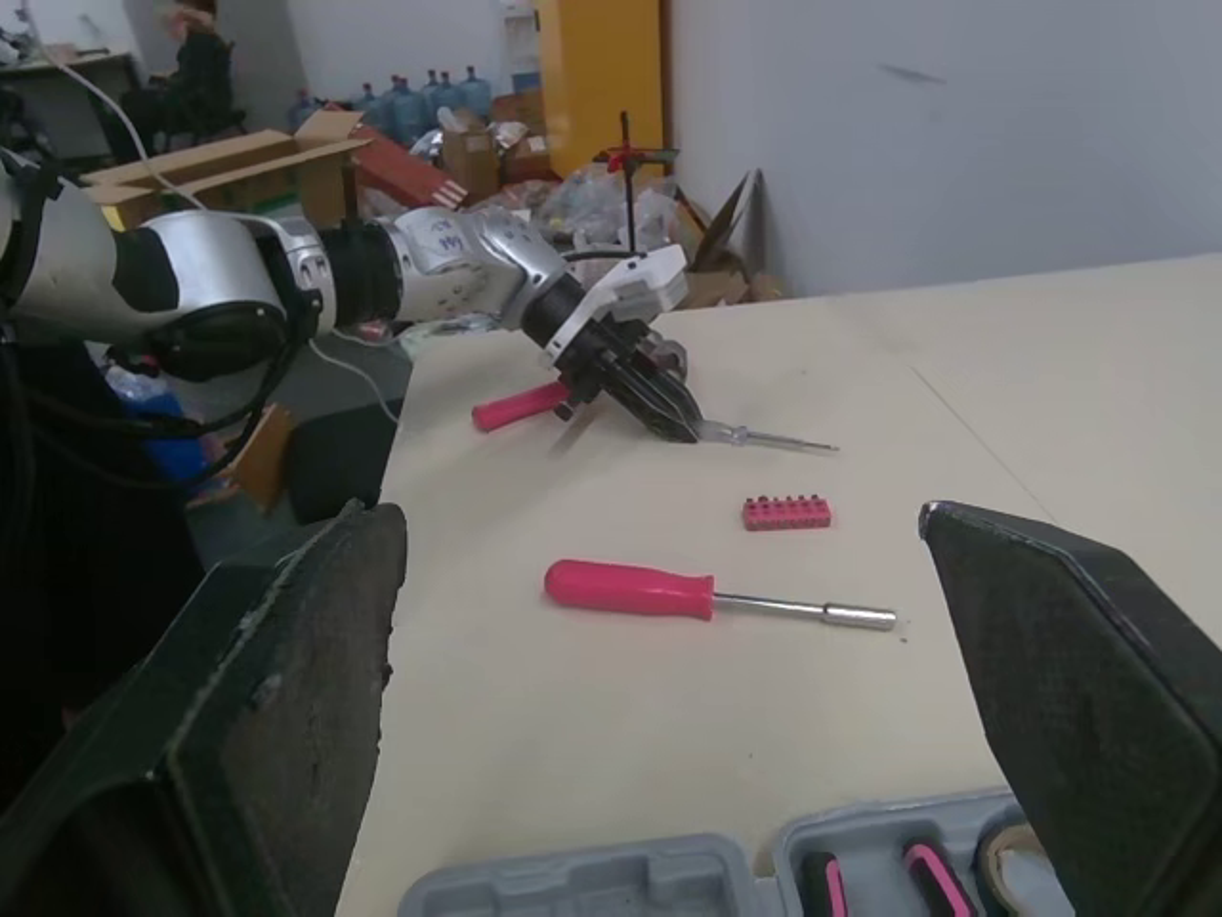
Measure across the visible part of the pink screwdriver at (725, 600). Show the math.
True size ≈ 17.5 cm
Opposite edges: (545, 580), (896, 619)
Size in the image = √((896 − 545)² + (619 − 580)²) = 353 px
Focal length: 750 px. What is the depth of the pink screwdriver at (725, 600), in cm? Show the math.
Distance = focal length × true size ÷ size in the image = 750 × 17.5 ÷ 353 = 37.2 cm
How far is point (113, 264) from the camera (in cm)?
34.0
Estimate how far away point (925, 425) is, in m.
0.510
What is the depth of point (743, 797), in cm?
29.1
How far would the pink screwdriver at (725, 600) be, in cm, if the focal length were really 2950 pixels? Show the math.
Distance = focal length × true size ÷ size in the image = 2950 × 17.5 ÷ 353 = 146.2 cm
